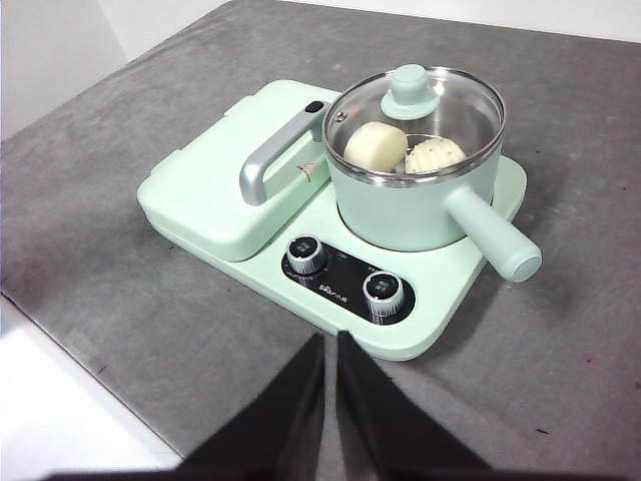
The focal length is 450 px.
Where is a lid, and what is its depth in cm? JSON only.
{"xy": [444, 102], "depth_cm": 41.2}
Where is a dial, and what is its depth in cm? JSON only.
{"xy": [305, 255], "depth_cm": 40.6}
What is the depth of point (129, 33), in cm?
138.6
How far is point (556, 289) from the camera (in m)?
0.425
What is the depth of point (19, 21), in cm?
121.1
